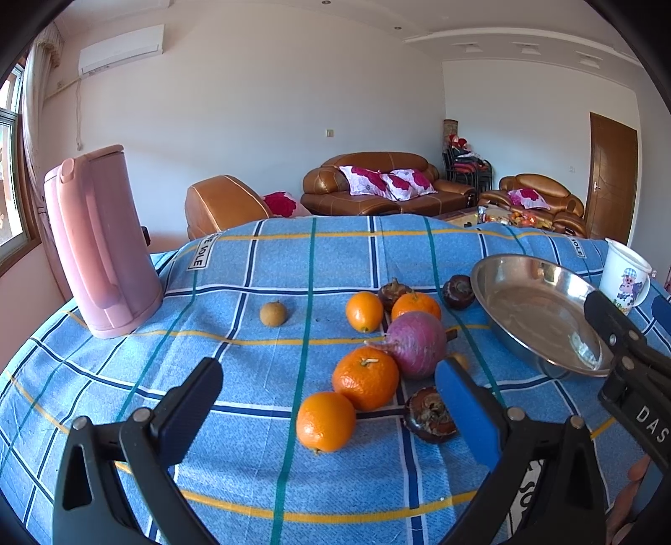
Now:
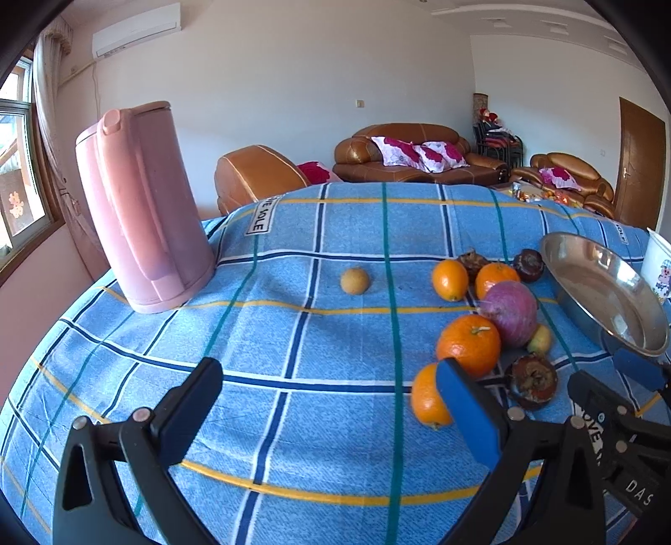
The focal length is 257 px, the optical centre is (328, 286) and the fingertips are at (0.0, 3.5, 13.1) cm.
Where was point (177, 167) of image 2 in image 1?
[128, 207]
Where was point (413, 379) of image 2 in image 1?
[301, 406]
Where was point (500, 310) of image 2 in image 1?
[398, 342]
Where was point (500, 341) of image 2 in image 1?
[398, 372]
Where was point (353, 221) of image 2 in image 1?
[281, 257]
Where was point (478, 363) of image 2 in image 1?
[367, 394]
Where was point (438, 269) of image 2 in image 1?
[351, 301]
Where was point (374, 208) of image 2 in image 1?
[302, 244]
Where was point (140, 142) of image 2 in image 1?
[94, 186]
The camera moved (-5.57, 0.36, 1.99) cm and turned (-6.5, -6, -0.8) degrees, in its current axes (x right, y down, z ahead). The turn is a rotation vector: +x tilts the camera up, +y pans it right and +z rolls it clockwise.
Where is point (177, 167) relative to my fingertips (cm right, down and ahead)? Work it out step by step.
Match in image 1: (128, 207)
Lens distortion: too large to triangulate
Depth by eye ≈ 22.9 cm
Right of the camera ≈ -16.9 cm
Down from the camera ≈ -13.4 cm
From the fingertips = (right, down, depth) - fingertips = (-16.9, -13.4, 22.9) - (0.0, 3.5, 13.1) = (-16.9, -16.9, 9.8) cm
Between the fingers? no
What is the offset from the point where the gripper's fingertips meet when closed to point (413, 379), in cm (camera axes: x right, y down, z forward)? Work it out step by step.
Match in image 1: (301, 406)
Lens distortion: too large to triangulate
Depth by eye ≈ 16.6 cm
Right of the camera ≈ 6.1 cm
Down from the camera ≈ 6.5 cm
From the fingertips = (right, down, depth) - fingertips = (6.1, 6.5, 16.6) - (0.0, 3.5, 13.1) = (6.1, 3.0, 3.5) cm
Between the fingers? no
